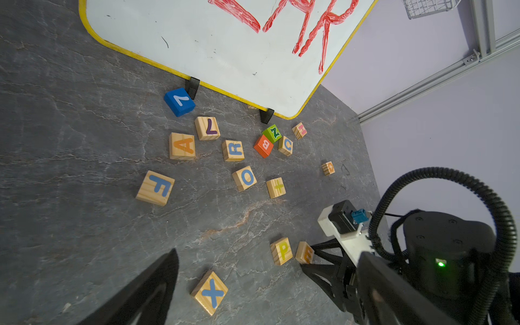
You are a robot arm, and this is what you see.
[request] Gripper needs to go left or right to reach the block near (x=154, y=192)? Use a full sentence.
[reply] To grasp the block near (x=154, y=192), the jaws have to slide left.
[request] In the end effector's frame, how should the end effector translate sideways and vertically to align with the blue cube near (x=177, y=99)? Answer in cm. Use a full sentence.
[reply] To center the blue cube near (x=177, y=99) on the tool axis, the gripper moves 12.0 centimeters to the left and 4.3 centimeters up.
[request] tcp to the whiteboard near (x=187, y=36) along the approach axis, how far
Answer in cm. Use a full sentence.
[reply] The axial distance from the jaws to the whiteboard near (x=187, y=36) is 22.5 centimeters.
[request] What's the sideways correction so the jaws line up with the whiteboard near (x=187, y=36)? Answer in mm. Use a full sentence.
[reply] Lining my fingers up with the whiteboard near (x=187, y=36) takes a sideways move of 100 millimeters to the left.
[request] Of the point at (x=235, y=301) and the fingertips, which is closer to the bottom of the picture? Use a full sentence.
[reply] The point at (x=235, y=301) is nearer the bottom of the picture than the fingertips.
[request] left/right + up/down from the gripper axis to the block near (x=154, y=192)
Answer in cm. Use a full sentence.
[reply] In the end effector's frame, pointing the fingers straight at the block near (x=154, y=192) calls for a shift of 12.2 centimeters to the left and 3.6 centimeters down.
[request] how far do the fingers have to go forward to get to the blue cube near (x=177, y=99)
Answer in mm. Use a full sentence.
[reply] Depth-wise, along the approach, the blue cube near (x=177, y=99) lies in front of the fingers by 206 millimeters.
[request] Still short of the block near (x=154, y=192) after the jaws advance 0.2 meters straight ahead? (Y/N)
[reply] N
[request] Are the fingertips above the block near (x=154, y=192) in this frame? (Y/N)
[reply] N.
